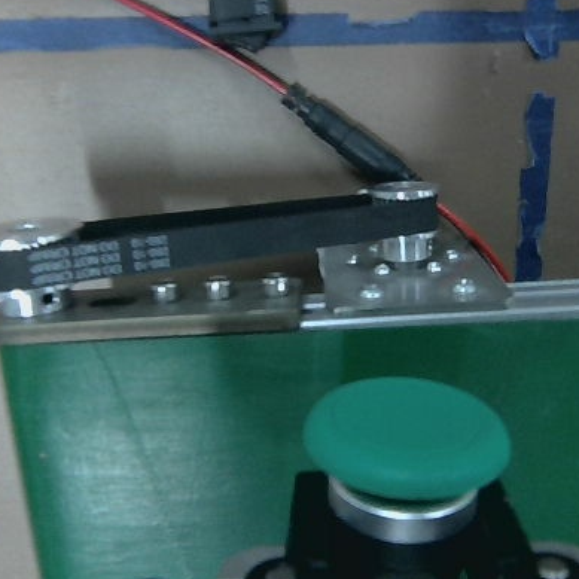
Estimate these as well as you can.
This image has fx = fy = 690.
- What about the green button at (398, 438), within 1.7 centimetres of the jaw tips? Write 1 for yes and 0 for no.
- 0
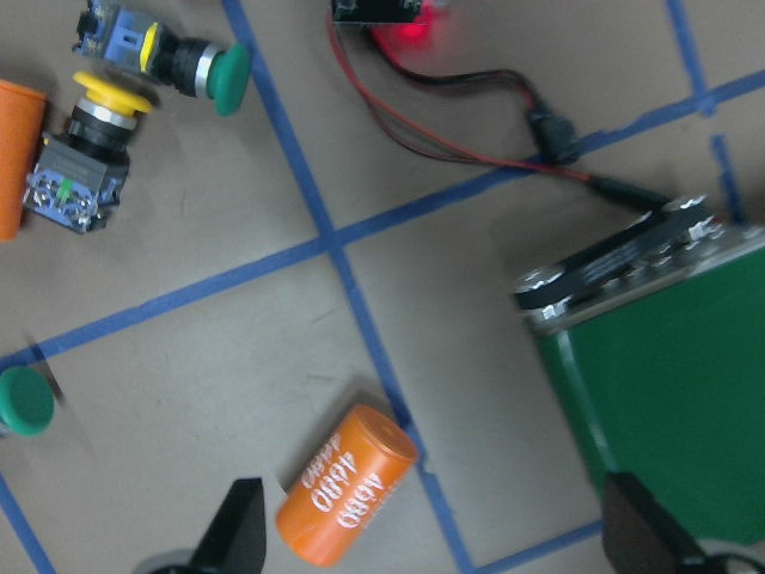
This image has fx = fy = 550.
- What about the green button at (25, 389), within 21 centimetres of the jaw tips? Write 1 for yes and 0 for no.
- 0
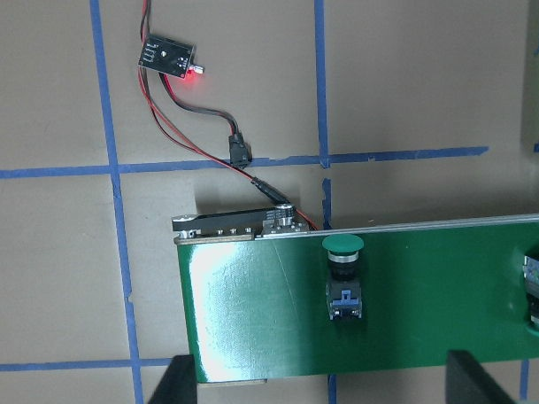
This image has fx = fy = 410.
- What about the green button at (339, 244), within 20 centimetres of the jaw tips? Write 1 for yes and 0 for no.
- 0
